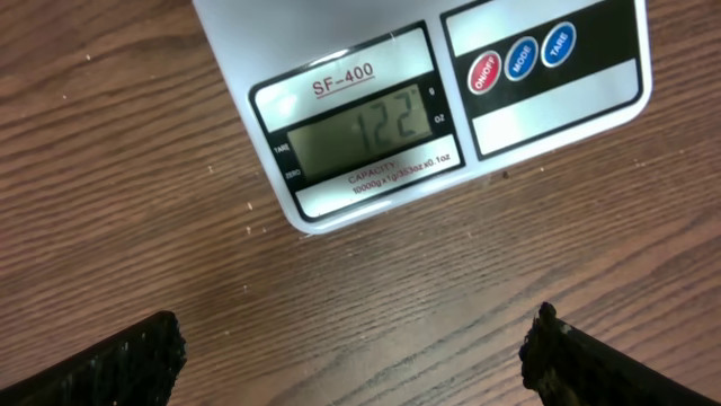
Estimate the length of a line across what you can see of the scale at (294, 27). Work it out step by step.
Actual size ≈ 15.2 cm
Edges: (241, 117), (633, 117)
Size in the image = 633 - 241 = 392 px
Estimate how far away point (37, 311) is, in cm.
16.6
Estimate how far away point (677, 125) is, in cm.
16.0
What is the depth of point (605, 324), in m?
0.176
